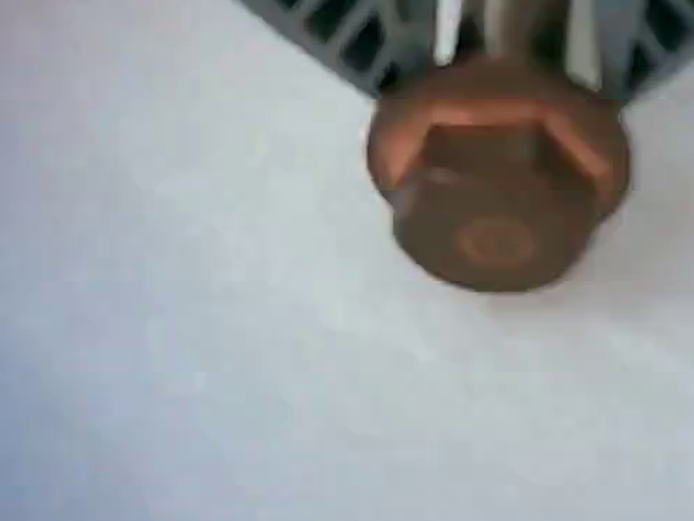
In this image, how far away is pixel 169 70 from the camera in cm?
13.4

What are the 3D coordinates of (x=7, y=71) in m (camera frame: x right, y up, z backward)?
(-0.068, 0.038, -0.131)

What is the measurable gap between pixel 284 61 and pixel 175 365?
0.271ft

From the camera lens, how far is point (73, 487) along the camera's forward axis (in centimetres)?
18.5

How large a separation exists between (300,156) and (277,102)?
0.043 ft

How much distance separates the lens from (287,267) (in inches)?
6.21

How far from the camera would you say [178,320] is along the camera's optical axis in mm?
162

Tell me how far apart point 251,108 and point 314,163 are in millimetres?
18

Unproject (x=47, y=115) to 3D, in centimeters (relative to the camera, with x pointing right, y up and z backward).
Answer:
(-6.2, 3.0, -13.6)

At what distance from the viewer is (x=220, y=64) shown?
134 millimetres

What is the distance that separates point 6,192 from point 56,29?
3.8cm

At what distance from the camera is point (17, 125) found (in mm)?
137

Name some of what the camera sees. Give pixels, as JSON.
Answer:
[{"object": "copper bolt", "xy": [498, 173]}]

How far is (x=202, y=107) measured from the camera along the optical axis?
0.138 meters

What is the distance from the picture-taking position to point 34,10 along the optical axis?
0.415 feet
